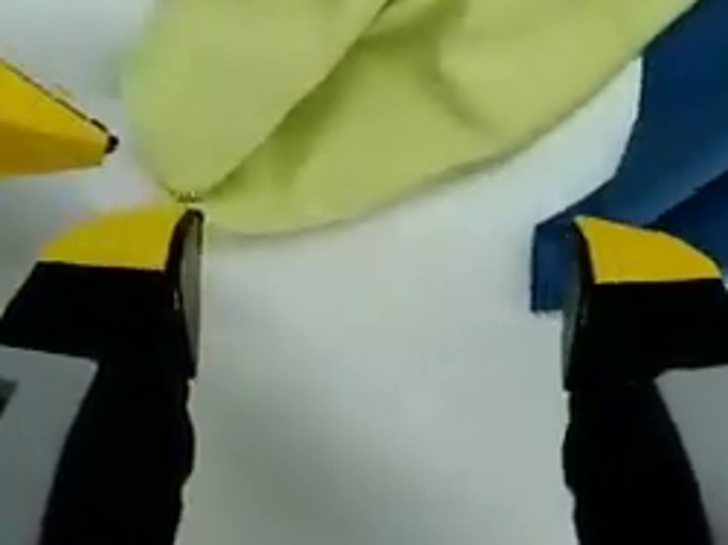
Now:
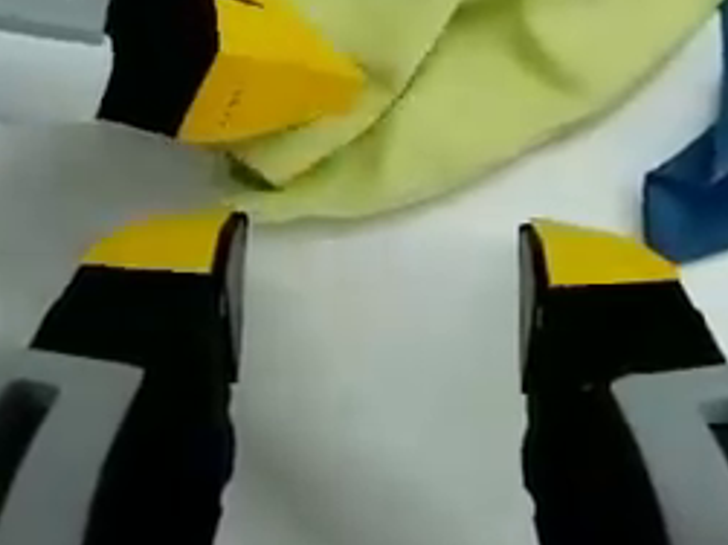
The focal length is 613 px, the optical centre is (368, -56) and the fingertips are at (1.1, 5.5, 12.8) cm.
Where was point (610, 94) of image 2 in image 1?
[517, 135]
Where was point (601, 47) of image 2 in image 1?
[513, 87]
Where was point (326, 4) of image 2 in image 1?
[239, 29]
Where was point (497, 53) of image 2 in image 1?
[407, 87]
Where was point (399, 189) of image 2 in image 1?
[304, 212]
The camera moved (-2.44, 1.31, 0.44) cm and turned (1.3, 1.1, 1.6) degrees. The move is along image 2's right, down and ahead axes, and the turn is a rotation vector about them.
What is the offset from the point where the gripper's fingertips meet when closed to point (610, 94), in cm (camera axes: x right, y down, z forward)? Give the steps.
In image 1: (517, 135)
Lens distortion: too large to triangulate
Estimated depth ≈ 13.7 cm
Right of the camera ≈ 5.9 cm
Down from the camera ≈ 3.6 cm
From the fingertips = (right, down, depth) − fingertips = (5.9, 3.6, 13.7) − (1.1, 5.5, 12.8) = (4.8, -1.9, 0.9) cm
Would closing now pinch that exact spot? no
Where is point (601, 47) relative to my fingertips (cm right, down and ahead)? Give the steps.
In image 1: (513, 87)
Lens distortion: too large to triangulate
Estimated depth ≈ 14.6 cm
Right of the camera ≈ 5.9 cm
Down from the camera ≈ 2.6 cm
From the fingertips = (right, down, depth) − fingertips = (5.9, 2.6, 14.6) − (1.1, 5.5, 12.8) = (4.8, -2.9, 1.8) cm
Would closing now pinch that exact spot? no
